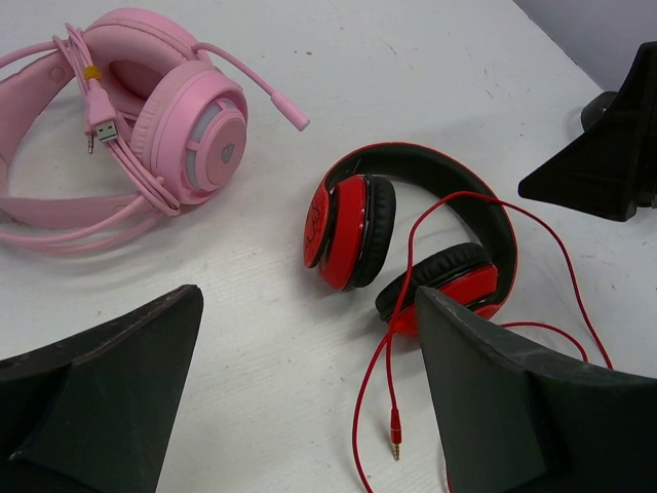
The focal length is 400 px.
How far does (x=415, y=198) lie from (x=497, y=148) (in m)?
0.139

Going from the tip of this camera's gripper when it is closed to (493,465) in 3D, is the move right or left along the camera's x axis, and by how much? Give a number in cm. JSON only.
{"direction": "right", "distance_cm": 4.0}

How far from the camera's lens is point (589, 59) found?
2.018 ft

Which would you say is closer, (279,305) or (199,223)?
(279,305)

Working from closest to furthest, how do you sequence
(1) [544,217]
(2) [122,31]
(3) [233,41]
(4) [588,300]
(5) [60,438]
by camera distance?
(5) [60,438]
(2) [122,31]
(4) [588,300]
(1) [544,217]
(3) [233,41]

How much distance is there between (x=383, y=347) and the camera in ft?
1.034

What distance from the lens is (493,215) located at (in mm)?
356

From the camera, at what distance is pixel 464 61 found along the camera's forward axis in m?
0.525

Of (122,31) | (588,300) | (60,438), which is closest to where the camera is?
(60,438)

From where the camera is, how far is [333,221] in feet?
0.912

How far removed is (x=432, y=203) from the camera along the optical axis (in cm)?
39.6

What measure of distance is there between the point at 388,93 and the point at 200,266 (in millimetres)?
297

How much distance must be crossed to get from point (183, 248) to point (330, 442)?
18.4 cm

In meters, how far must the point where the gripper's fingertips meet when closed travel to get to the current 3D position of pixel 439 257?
0.143

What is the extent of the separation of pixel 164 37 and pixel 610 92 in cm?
51.0

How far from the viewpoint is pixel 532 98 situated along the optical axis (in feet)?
1.687

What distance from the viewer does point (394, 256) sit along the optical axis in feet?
1.177

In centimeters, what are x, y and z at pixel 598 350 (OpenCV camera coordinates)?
(24.6, 8.9, 35.2)

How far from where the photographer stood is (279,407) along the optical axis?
0.281 meters

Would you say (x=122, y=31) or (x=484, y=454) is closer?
(x=484, y=454)

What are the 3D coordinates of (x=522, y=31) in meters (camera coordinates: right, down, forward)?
(0.298, -0.324, 0.590)

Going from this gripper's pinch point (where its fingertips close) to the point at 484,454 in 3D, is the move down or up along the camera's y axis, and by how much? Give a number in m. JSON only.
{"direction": "down", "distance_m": 0.027}

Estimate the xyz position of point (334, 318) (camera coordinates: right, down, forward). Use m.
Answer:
(0.011, 0.054, 0.319)

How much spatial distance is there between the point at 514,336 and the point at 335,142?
1.130ft

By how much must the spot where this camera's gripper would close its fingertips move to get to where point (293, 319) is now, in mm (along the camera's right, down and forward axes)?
(-16, 37, 163)

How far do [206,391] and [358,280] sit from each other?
0.425 ft

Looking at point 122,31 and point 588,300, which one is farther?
point 588,300
